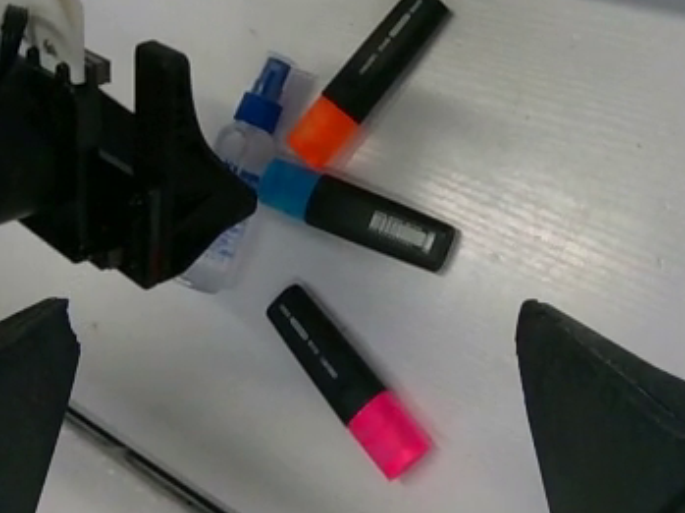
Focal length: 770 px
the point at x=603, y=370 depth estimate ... 107 mm
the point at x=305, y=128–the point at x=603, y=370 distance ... 300 mm
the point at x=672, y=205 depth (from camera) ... 329 mm
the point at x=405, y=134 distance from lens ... 385 mm
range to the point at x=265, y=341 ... 403 mm
